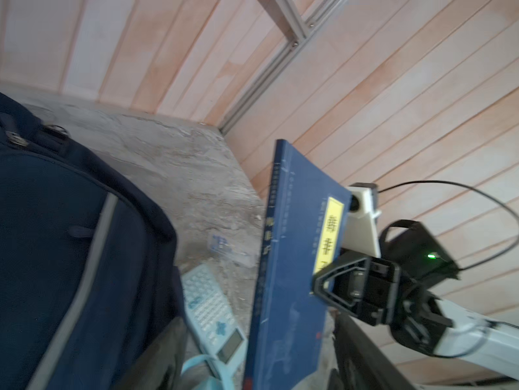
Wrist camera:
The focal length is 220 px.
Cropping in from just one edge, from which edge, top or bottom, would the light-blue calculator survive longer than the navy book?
top
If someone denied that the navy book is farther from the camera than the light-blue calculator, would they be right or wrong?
right
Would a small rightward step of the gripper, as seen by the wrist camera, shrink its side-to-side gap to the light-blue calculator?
no
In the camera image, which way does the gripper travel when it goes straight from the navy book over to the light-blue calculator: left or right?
left
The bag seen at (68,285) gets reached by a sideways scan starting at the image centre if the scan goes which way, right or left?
left
